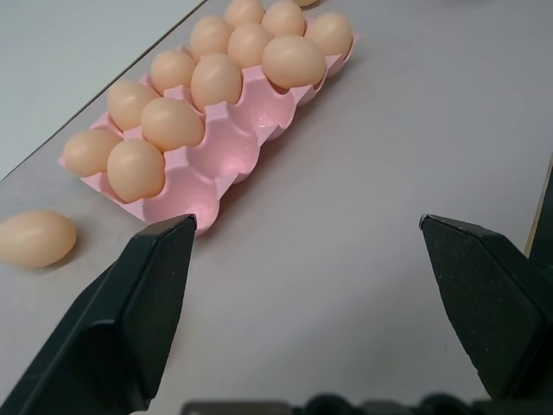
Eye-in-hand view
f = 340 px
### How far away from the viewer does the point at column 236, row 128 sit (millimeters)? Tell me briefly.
Roughly 241 mm from the viewpoint.

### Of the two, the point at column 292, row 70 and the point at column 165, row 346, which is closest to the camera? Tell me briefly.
The point at column 165, row 346 is nearer.

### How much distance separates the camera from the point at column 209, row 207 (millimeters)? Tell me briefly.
Depth: 225 mm.

